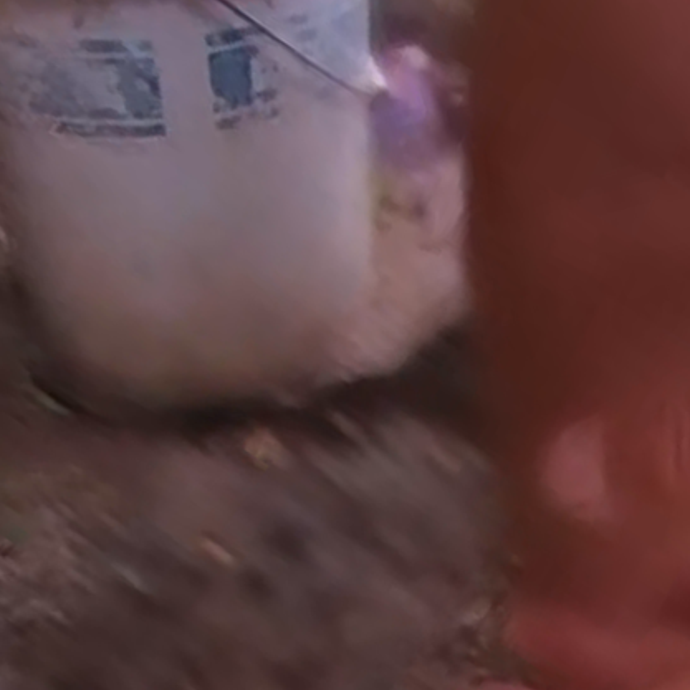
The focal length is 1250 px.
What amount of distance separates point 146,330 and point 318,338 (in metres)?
0.17

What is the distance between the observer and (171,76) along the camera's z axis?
804 millimetres

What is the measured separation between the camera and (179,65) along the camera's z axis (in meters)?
0.80

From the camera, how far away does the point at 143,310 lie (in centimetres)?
90.8

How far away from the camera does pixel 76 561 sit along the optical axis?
2.827ft

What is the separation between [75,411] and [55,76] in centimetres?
29.0

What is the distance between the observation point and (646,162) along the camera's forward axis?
0.996 feet

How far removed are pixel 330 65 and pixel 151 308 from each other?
215mm

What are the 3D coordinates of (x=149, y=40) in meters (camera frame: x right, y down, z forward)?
(-0.121, -0.190, 0.788)

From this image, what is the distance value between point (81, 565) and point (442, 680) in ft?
0.86

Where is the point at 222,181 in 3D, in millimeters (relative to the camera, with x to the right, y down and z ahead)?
(-82, -111, 852)

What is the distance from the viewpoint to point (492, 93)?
0.30 meters

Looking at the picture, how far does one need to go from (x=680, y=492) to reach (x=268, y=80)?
0.68 metres

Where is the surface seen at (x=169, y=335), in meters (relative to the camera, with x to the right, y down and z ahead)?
(-0.127, -0.007, 0.922)

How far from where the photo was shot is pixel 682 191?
11.98 inches

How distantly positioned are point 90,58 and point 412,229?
426mm

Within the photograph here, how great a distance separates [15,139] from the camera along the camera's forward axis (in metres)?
0.87

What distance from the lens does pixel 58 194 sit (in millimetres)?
879
